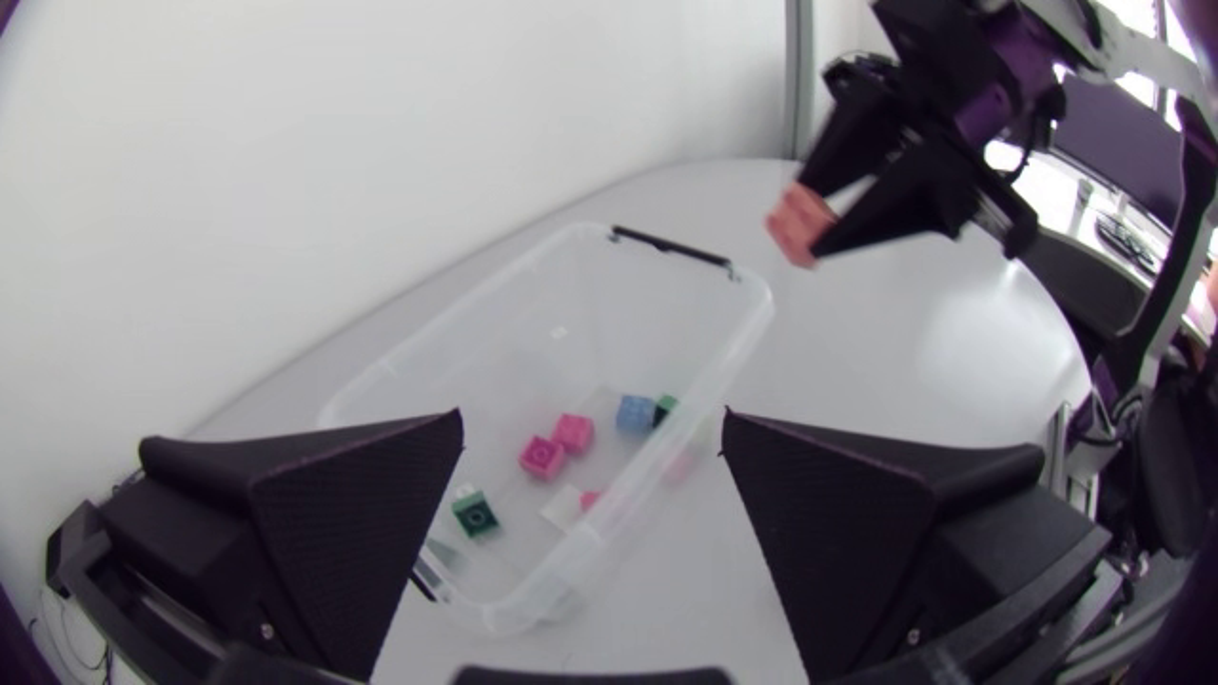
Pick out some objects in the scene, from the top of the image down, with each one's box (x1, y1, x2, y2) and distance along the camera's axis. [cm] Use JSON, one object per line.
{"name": "clear plastic bin", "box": [320, 225, 773, 634], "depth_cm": 41.6}
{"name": "blue toy block", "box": [617, 396, 655, 434], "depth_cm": 40.3}
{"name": "pink toy block", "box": [552, 413, 594, 455], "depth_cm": 39.4}
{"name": "pink toy block", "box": [520, 436, 565, 481], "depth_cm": 38.1}
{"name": "green toy block", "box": [451, 491, 499, 538], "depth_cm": 33.0}

